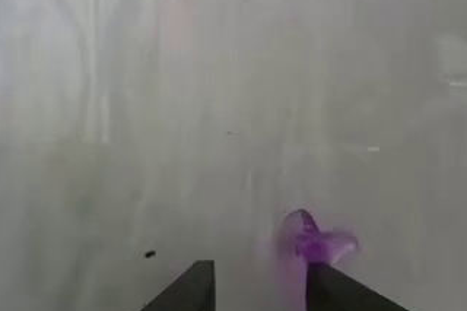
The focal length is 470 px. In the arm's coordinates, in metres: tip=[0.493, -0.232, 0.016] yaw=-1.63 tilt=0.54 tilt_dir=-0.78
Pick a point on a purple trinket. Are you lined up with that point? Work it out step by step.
Purple trinket: at (304, 248)
Spot straight below the gripper: (246, 278)
Offset right in the image ≈ 0.016 m
Offset up in the image ≈ 0.007 m
Image right, in the arm's axes = (cos(yaw), sin(yaw)) = (cos(-1.63), sin(-1.63)) = (-0.059, -0.998)
Image up, in the arm's axes = (-sin(yaw), cos(yaw)) = (0.998, -0.059)
Move = offset right × image right + offset up × image up = 0.016 × (-0.059, -0.998) + 0.007 × (0.998, -0.059) = (0.006, -0.016) m
Target = tip + move = (0.493, -0.232) + (0.006, -0.016) = (0.499, -0.248) m
Length of the move = √(0.006² + (-0.016)²) = 0.017 m
Lined up (within 0.02 m)? 0.017 < 0.02, so yes
